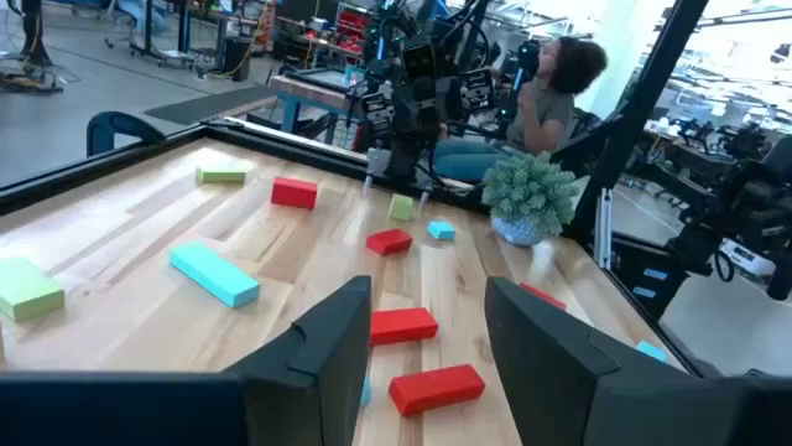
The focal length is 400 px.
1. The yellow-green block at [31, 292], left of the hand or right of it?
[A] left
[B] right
[A] left
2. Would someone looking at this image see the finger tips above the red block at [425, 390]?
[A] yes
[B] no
[A] yes
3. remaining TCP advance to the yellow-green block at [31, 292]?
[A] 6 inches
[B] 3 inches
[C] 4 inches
[A] 6 inches
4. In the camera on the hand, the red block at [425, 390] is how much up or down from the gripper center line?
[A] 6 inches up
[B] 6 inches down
[B] 6 inches down
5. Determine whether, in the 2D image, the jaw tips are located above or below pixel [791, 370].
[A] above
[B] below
[A] above
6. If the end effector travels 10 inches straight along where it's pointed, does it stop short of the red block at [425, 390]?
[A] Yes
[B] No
[B] No
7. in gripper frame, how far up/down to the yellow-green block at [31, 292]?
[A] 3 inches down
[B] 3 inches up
[A] 3 inches down
